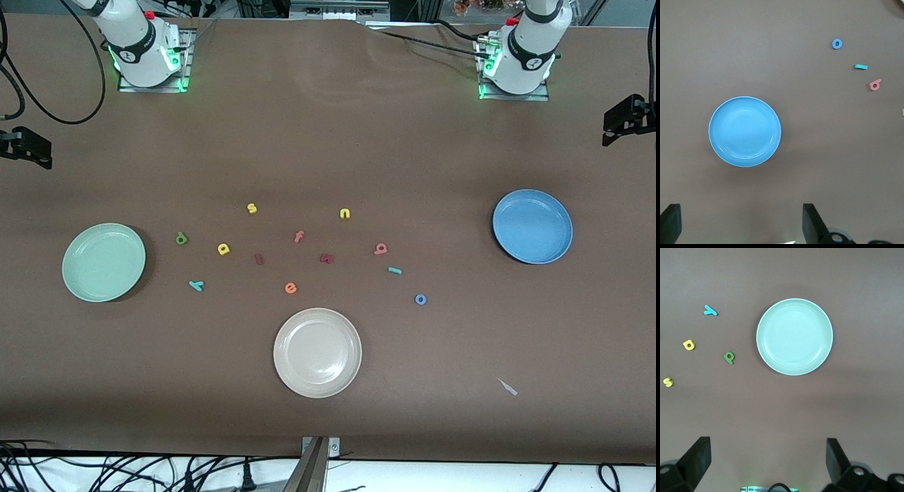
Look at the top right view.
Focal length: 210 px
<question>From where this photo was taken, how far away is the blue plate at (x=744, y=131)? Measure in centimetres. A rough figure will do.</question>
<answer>~58cm</answer>
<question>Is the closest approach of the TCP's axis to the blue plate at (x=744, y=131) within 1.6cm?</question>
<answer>no</answer>
